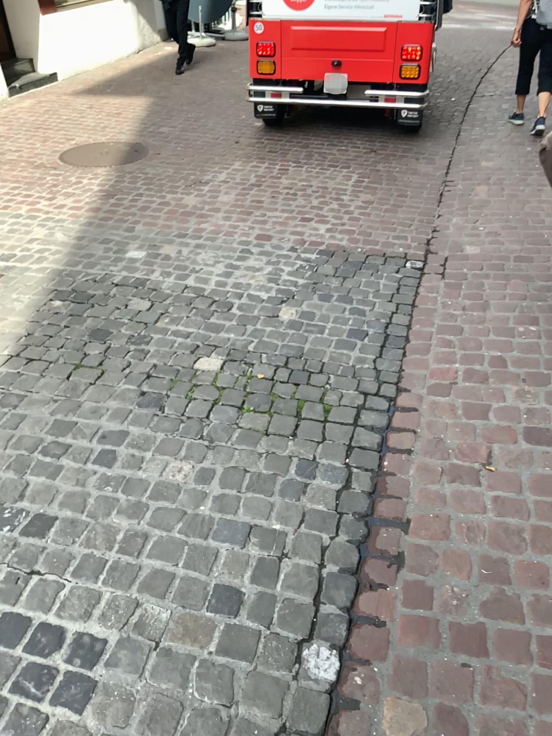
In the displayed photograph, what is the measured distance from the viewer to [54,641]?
1538 millimetres

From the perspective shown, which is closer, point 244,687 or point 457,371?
point 244,687

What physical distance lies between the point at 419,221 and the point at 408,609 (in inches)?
114

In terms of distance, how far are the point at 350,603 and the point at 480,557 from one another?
1.32 ft

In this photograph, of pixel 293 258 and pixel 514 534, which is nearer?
pixel 514 534

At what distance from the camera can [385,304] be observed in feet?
10.0

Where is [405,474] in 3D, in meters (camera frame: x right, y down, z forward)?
(0.44, 0.38, 2.06)

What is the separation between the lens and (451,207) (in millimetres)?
4211

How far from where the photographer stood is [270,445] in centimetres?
218

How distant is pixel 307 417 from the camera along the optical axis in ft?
7.61

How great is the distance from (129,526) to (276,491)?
0.47 meters

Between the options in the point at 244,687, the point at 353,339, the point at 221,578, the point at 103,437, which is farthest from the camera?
the point at 353,339

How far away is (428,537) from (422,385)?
782 millimetres

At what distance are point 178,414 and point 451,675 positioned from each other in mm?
1279

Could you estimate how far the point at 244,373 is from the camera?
255cm

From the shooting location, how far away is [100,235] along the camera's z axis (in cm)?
378

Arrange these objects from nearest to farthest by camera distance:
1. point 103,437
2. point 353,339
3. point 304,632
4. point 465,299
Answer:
point 304,632 < point 103,437 < point 353,339 < point 465,299

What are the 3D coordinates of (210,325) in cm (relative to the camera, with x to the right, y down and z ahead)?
(-30, -16, 288)

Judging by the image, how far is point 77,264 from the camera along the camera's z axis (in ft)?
11.2

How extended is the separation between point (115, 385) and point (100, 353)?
10.1 inches

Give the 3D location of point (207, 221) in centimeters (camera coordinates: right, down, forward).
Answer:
(-44, -89, 396)

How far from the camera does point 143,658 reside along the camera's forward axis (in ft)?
4.95

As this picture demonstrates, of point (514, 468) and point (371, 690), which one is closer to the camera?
point (371, 690)
